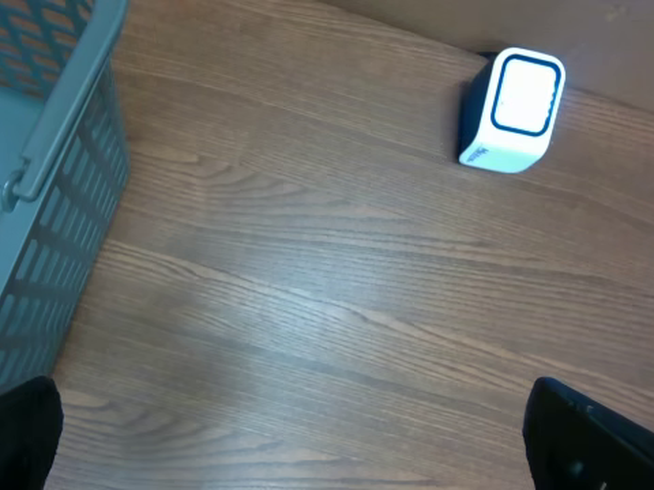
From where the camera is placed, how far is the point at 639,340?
1.955 ft

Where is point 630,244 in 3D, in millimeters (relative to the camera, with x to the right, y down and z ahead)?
(398, -1, 620)

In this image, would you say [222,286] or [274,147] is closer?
[222,286]

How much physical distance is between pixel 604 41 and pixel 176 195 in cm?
54.5

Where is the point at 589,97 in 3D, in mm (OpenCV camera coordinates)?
(363, -206, 649)

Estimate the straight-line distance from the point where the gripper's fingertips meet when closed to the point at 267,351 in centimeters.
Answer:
40.5

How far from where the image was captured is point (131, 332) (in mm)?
458

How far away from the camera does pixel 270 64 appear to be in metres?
0.55

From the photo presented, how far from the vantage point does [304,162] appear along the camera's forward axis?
1.765ft

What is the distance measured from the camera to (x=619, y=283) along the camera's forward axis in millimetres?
605

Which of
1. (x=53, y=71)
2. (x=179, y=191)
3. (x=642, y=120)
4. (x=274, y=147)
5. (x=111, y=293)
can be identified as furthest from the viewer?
(x=642, y=120)

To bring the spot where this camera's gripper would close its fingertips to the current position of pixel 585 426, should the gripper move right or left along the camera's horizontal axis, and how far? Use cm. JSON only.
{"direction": "right", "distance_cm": 5.1}

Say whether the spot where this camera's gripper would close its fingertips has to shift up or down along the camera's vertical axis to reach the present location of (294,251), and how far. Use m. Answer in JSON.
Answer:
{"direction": "up", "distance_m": 0.027}

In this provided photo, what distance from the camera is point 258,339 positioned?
0.49 metres

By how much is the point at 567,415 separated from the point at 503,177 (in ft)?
1.84

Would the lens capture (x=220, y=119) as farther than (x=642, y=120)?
No

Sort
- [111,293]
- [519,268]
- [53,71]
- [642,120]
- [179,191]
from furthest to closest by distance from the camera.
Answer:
[642,120] > [519,268] > [179,191] > [111,293] > [53,71]

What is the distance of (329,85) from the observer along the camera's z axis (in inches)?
22.21

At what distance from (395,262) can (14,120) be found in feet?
1.51

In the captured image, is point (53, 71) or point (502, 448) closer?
point (53, 71)

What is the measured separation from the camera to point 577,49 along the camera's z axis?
58.3cm

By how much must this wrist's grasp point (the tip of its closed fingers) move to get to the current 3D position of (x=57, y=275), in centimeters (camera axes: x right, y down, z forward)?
(-19.8, -1.0, 22.9)

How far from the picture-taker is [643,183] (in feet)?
2.11

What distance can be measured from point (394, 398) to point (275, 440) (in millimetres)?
141

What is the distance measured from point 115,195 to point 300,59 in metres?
0.29

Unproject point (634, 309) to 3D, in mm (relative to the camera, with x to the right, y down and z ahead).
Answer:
(393, 83, 603)

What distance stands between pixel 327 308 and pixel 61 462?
1.051 ft
